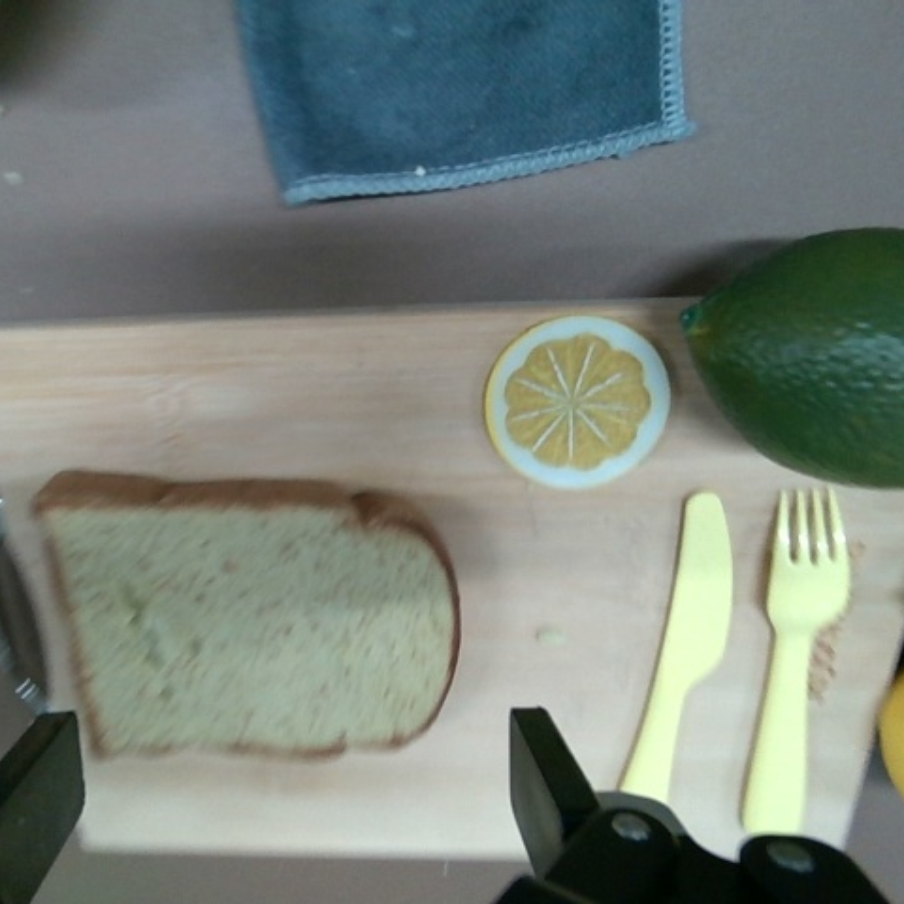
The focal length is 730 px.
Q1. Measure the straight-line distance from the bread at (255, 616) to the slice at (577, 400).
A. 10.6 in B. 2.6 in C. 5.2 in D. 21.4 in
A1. C

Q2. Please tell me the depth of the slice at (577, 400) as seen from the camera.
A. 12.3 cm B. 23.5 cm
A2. B

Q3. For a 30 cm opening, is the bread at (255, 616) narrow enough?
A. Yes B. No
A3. A

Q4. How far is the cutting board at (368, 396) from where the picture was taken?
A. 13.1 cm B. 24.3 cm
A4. B

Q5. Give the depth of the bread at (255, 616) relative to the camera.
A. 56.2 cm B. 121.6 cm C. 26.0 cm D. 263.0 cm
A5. C

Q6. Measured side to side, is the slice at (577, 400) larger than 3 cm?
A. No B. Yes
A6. B

